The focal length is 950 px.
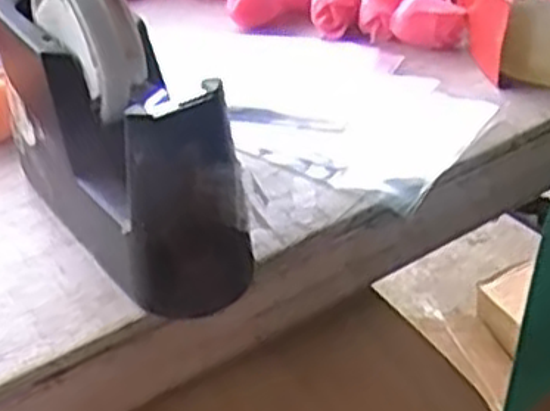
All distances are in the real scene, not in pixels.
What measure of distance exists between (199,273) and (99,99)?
9.7cm

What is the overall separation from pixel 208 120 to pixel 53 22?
0.110m

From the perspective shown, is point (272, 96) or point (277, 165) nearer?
point (277, 165)

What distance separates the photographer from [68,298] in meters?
0.442

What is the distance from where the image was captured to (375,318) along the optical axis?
20.41 inches

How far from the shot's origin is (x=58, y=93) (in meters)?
0.446

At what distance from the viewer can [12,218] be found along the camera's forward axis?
495mm

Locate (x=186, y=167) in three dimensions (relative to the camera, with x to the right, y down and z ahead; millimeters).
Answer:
(-36, -16, 388)

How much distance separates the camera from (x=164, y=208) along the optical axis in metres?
0.391

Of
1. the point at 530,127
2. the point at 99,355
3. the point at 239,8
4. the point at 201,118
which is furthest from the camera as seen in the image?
the point at 239,8

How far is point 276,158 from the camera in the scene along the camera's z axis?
540 mm

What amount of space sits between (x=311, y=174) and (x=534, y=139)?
0.433ft

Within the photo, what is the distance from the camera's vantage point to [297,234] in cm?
47.3

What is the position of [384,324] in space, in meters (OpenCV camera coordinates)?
(0.059, 0.065, 0.521)

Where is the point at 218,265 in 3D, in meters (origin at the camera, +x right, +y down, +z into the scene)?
(-0.025, 0.027, 0.418)

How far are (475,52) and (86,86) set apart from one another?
29.8 cm

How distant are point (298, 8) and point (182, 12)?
4.11 inches

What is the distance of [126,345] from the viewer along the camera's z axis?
43.2 centimetres

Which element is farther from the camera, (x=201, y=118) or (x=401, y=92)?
(x=401, y=92)

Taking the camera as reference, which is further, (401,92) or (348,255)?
(401,92)

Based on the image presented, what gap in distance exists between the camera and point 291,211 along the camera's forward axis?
0.489 metres

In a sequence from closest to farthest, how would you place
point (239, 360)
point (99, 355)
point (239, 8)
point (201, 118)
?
1. point (201, 118)
2. point (99, 355)
3. point (239, 360)
4. point (239, 8)

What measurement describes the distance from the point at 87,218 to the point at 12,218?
0.063 metres
